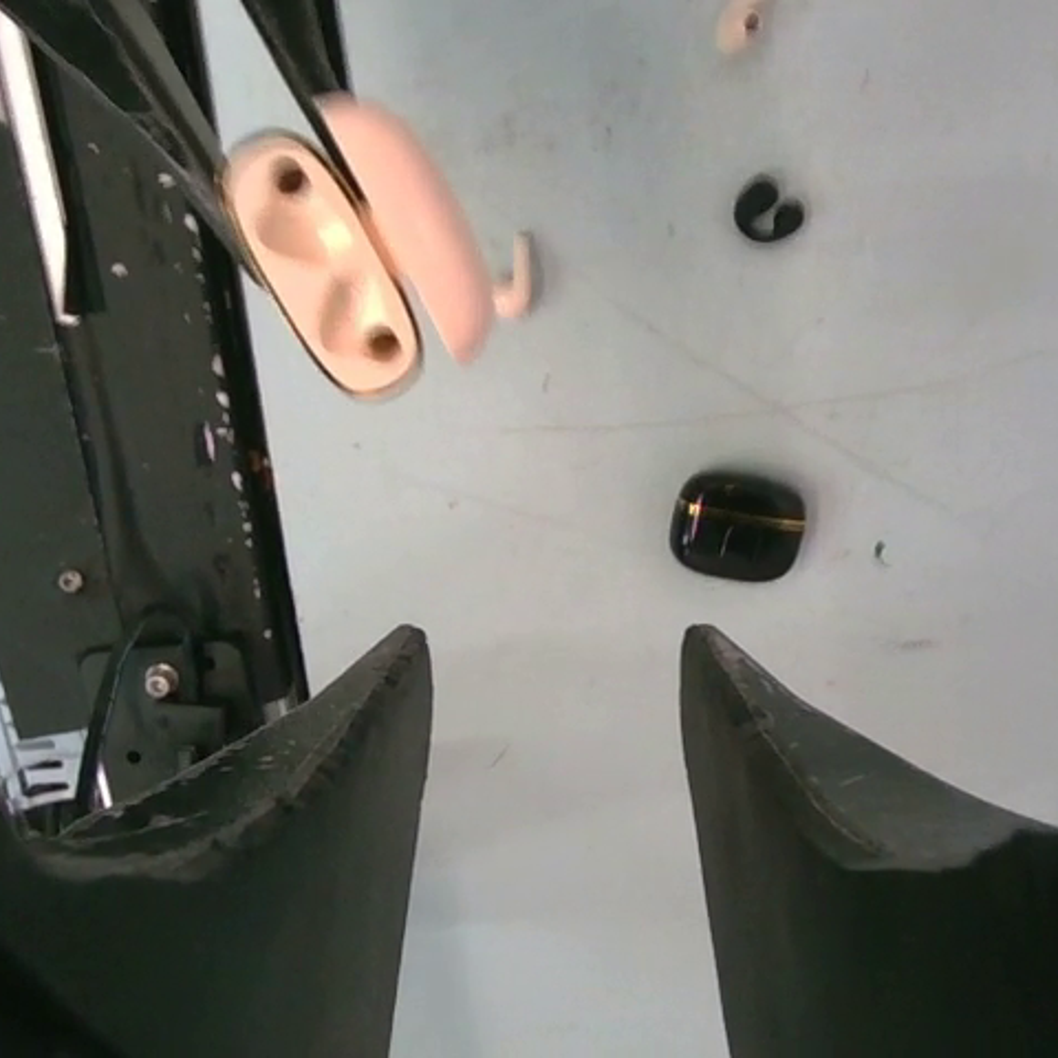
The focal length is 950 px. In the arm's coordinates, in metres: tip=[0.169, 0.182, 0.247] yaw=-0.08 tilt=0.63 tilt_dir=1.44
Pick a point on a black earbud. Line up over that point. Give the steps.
Black earbud: pixel (759, 197)
Where the gripper would land: (538, 423)
Offset right in the picture ≈ 0.085 m
Offset up in the picture ≈ 0.085 m
Picture right, in the arm's axes = (cos(yaw), sin(yaw)) = (cos(-0.08), sin(-0.08)) = (0.997, -0.080)
Picture up, in the arm's axes = (-sin(yaw), cos(yaw)) = (0.080, 0.997)
Move = offset right · picture right + offset up · picture up = 0.085 · (0.997, -0.080) + 0.085 · (0.080, 0.997) = (0.092, 0.078) m
Goal = tip + move = (0.169, 0.182) + (0.092, 0.078) = (0.261, 0.260) m
Length of the move = √(0.092² + 0.078²) = 0.121 m
Lined up before moving (within 0.02 m)? 0.121 ≥ 0.02, so no
